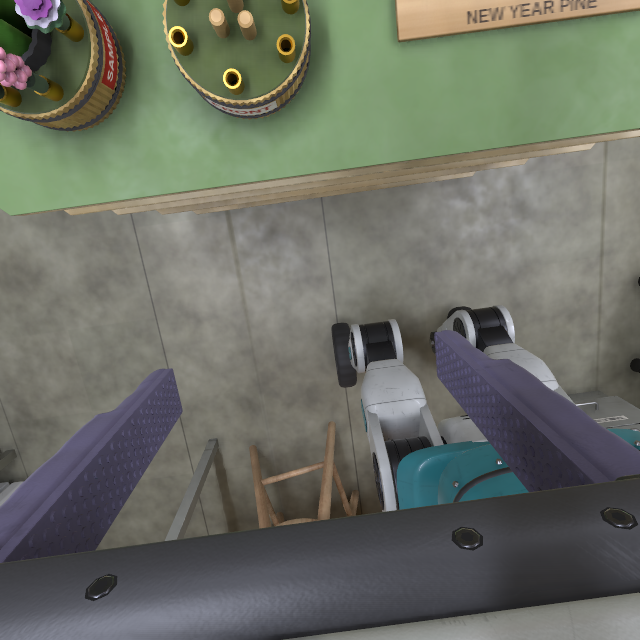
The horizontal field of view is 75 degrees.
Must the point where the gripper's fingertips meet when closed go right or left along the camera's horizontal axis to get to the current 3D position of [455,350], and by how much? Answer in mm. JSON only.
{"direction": "right", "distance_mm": 64}

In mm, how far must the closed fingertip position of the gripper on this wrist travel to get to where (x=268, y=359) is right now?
1264

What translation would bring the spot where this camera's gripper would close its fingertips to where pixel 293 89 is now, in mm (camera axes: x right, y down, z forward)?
(-20, -261, 216)

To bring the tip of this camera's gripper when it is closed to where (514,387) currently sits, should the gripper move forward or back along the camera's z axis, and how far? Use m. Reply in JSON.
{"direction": "back", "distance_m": 0.072}

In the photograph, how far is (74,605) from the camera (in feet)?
0.207

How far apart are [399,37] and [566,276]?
1.243m

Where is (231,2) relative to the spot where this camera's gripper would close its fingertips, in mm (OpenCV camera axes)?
(-68, -295, 145)

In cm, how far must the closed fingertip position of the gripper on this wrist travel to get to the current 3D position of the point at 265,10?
34.6

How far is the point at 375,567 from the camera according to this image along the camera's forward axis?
0.063m

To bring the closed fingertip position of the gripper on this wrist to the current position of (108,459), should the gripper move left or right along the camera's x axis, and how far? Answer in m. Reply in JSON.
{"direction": "left", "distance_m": 0.062}

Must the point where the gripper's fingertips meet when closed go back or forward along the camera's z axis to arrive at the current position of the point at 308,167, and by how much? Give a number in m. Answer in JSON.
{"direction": "forward", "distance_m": 0.263}

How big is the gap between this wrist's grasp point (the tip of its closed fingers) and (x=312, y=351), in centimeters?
124.7

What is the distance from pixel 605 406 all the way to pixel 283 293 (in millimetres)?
1126

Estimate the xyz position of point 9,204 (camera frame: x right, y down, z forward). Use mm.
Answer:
(-353, -131, 471)

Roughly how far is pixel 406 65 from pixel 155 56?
267 mm

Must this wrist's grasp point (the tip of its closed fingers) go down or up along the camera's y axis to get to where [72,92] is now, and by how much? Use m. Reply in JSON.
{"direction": "up", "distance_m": 0.236}

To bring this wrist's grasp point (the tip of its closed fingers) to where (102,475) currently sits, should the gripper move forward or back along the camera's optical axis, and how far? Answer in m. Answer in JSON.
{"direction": "back", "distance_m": 0.075}

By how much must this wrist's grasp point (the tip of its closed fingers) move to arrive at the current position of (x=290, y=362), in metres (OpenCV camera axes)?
(-0.097, 0.124, 1.252)

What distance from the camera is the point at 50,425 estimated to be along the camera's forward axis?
149.3 centimetres

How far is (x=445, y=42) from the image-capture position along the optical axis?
1.452 ft
